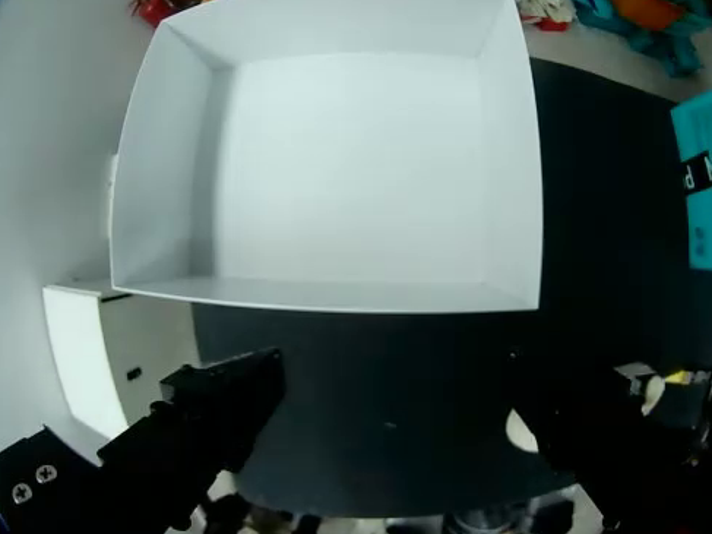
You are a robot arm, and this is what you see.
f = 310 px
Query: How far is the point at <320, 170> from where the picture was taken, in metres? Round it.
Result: 0.35 metres.
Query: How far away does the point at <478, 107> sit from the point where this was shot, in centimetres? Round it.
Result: 32 centimetres.
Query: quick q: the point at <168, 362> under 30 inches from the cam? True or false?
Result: False.
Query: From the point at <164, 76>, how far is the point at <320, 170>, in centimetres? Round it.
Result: 24 centimetres.
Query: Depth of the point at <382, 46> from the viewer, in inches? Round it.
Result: 12 inches.
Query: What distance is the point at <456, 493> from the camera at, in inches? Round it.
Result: 14 inches.
